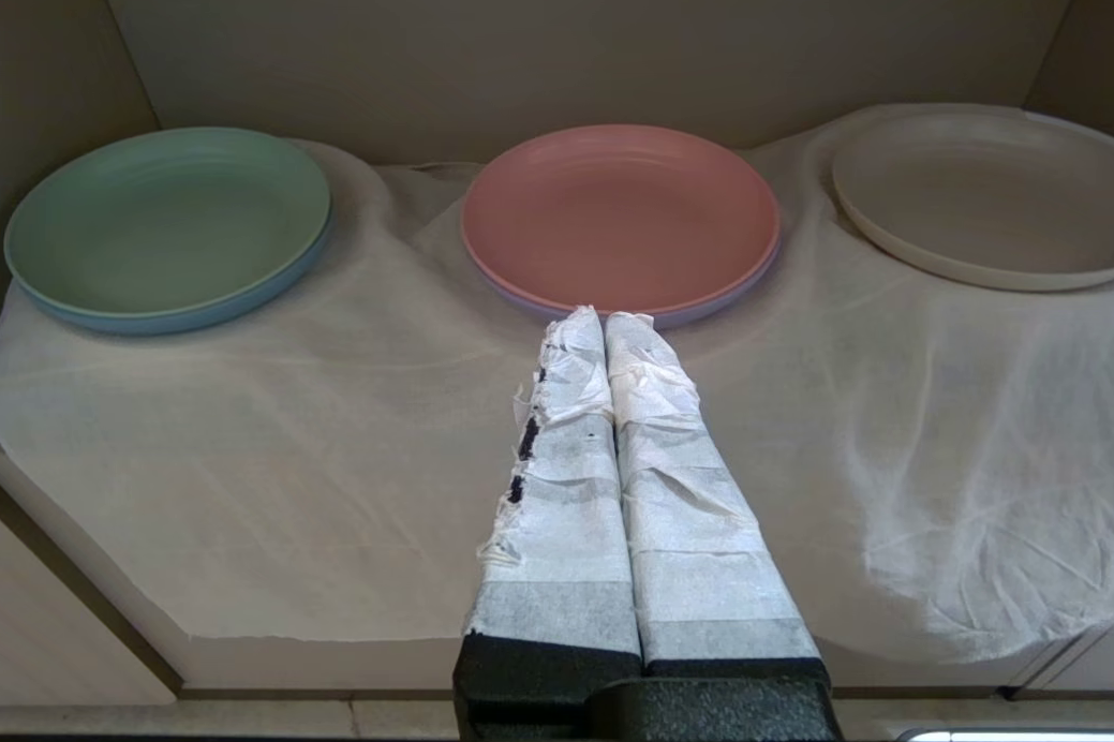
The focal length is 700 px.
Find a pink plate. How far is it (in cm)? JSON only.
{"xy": [617, 212], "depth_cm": 47.9}
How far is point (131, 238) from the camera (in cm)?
47.0
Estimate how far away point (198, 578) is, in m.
0.52
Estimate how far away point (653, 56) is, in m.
0.61
